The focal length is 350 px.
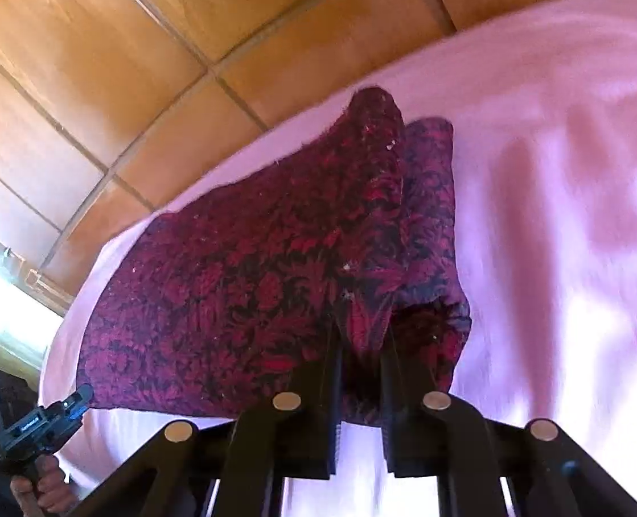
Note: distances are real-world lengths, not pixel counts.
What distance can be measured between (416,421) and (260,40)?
589 mm

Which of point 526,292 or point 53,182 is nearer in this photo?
point 526,292

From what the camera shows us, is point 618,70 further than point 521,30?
No

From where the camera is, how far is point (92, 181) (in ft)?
2.45

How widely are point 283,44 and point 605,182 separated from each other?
0.51 metres

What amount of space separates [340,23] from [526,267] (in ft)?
1.58

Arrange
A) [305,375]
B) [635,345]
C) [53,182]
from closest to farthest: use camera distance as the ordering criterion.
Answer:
[305,375], [635,345], [53,182]

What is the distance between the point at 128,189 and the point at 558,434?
0.90 m

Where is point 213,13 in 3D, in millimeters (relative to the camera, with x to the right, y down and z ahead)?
(-181, -392, 454)

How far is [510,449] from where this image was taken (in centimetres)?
6.1

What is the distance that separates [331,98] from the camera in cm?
51.9

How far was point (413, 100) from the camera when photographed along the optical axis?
1.190 ft

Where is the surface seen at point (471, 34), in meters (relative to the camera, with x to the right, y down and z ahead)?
(0.212, -0.321, 0.394)

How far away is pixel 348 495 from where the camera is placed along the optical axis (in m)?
0.16

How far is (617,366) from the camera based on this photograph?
0.11m

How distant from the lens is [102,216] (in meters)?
0.85

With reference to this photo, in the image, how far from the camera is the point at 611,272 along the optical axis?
13.7 cm

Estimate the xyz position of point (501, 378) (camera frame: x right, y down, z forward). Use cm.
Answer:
(9.0, 6.1, 15.1)

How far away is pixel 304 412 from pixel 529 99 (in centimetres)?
30.4

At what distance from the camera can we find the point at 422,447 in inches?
2.58

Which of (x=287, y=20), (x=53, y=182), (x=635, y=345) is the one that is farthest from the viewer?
(x=53, y=182)

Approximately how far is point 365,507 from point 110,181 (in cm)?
86.1

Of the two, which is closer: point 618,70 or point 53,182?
point 618,70
